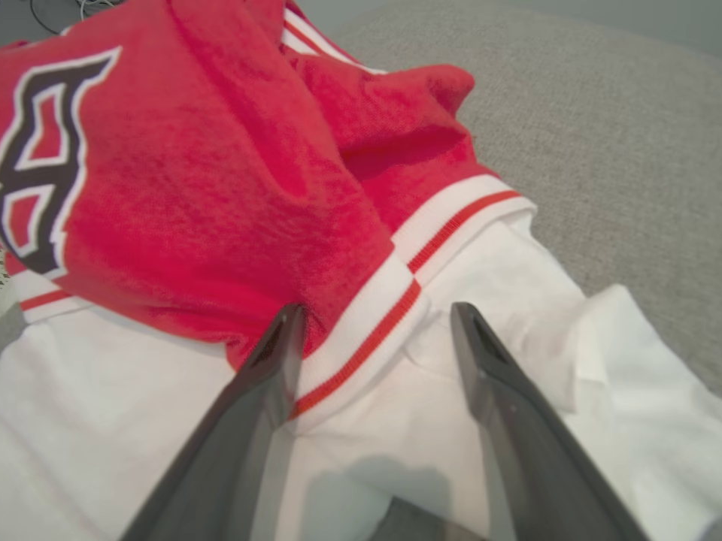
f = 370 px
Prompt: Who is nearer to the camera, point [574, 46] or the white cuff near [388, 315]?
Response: The white cuff near [388, 315] is in front.

